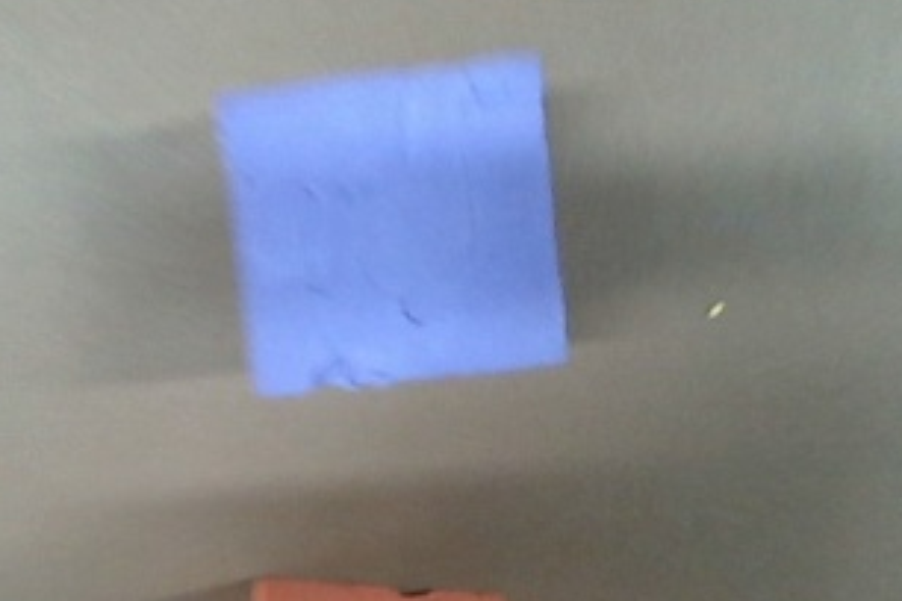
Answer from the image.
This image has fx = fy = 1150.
Any idea how wide the purple-blue cube is? 2.4 inches
